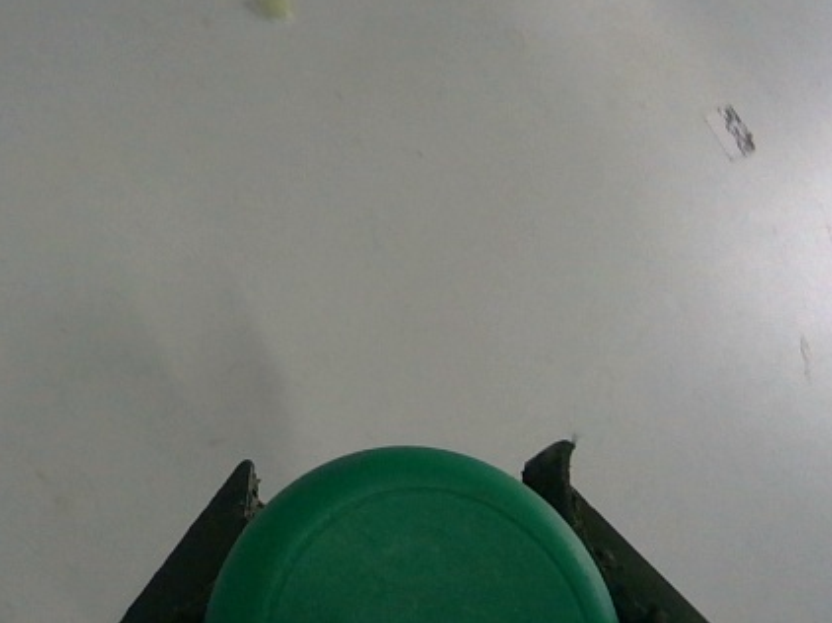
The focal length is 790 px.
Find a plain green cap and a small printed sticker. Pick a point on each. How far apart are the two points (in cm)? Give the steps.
Plain green cap: at (409, 616), depth ≈ 7.1 cm
Small printed sticker: at (736, 138), depth ≈ 27.4 cm
Offset across the image ≈ 16.5 cm
Depth offset = 27.4 - 7.1 = 20.3 cm
Distance = sqrt(offset across the image^2 + depth offset^2) = sqrt(16.5^2 + 20.3^2) = 26.2 cm
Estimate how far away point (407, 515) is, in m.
0.075
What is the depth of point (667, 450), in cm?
19.9
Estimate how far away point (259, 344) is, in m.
0.168
